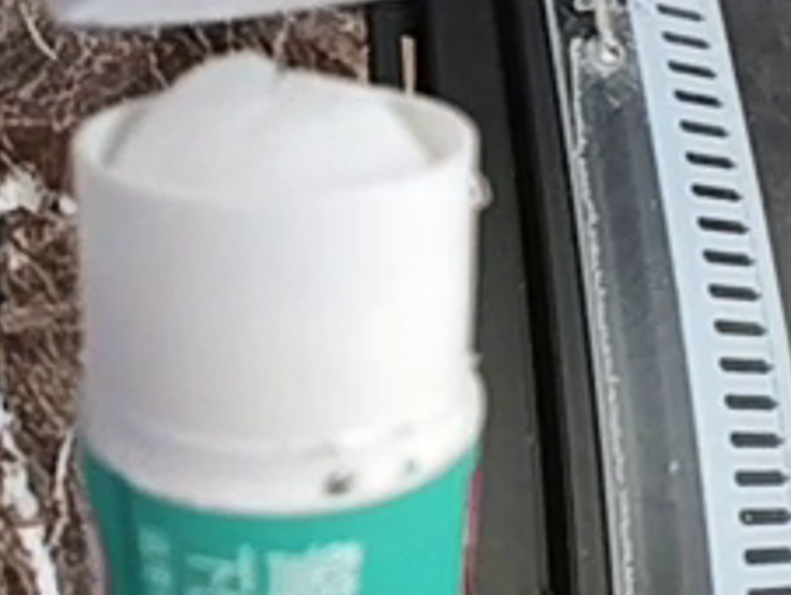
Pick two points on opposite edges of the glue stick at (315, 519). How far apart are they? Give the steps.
Real size ≈ 2.0 cm
Edges: (94, 525), (465, 516)
Apparent size = √((465 − 94)² + (525 − 516)²) = 371 px
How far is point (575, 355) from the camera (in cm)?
30.1
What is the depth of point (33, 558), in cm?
24.3
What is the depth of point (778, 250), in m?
0.335
